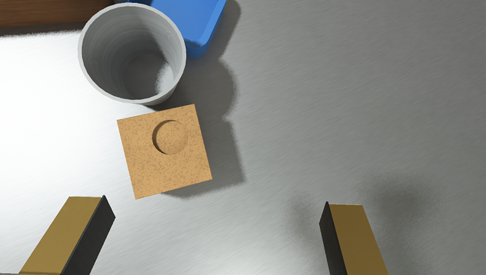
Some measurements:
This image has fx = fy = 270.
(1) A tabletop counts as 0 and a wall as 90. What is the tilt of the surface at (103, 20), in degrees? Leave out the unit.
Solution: 81
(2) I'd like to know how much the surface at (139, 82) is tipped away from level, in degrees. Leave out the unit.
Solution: 0
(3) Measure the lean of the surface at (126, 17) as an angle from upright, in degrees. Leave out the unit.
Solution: 10
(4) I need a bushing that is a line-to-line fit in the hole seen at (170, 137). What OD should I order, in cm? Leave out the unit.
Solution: 3.2
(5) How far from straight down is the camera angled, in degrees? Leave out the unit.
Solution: 11
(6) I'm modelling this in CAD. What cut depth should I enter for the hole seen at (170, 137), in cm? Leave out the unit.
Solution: 0.5
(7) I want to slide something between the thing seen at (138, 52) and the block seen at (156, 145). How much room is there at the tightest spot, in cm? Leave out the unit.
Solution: 0.9
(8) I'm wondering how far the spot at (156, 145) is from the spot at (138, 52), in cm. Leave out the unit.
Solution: 11.4
